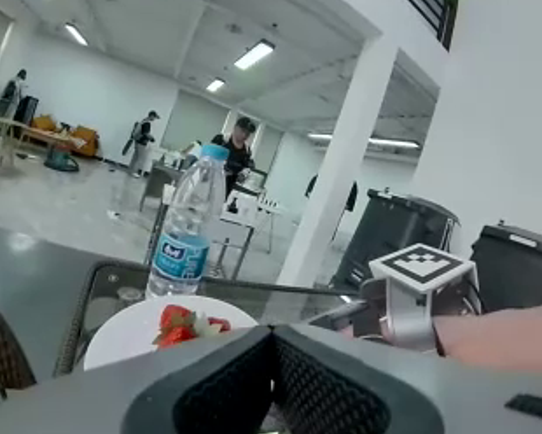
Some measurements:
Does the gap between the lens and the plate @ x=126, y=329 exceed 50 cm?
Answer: nope
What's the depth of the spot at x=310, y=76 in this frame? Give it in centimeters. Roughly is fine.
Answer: ~349 cm
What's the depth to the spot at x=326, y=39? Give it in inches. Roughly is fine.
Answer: ~99 in
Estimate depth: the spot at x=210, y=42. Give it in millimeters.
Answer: ~3349 mm
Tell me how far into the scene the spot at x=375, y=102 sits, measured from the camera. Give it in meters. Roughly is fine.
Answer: ~1.93 m
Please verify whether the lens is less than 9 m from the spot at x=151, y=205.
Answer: yep
